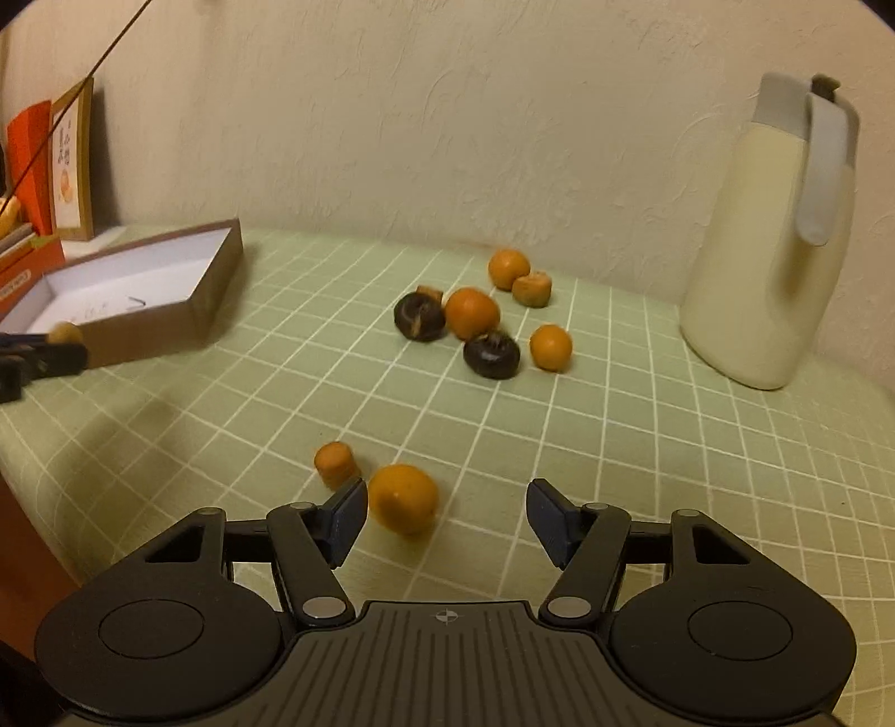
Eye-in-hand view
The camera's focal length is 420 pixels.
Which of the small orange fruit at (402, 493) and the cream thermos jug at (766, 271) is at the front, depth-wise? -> the small orange fruit
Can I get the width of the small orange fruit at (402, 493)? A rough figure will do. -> 3 centimetres
